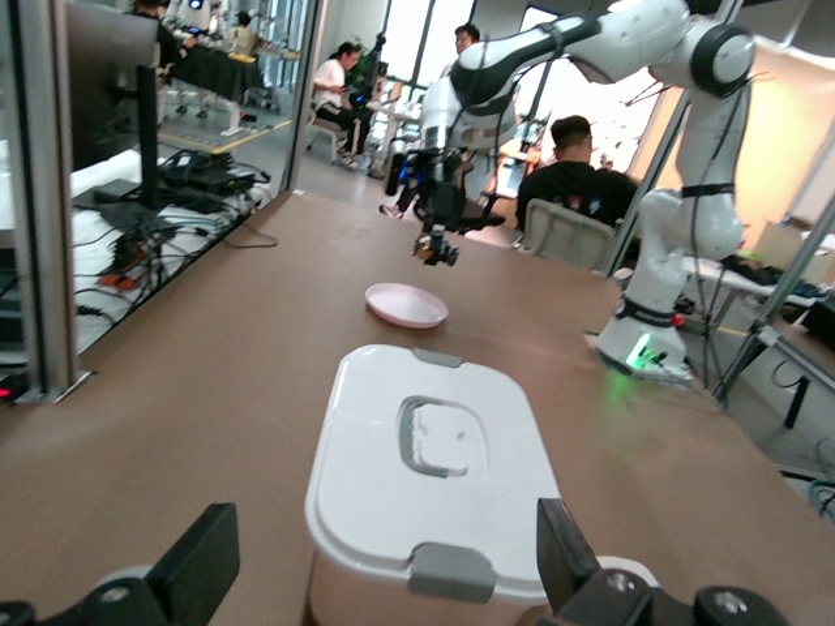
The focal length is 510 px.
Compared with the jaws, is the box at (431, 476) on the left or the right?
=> right
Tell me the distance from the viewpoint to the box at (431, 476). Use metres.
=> 0.457
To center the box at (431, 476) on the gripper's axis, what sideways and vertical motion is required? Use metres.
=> right by 0.018, down by 0.106
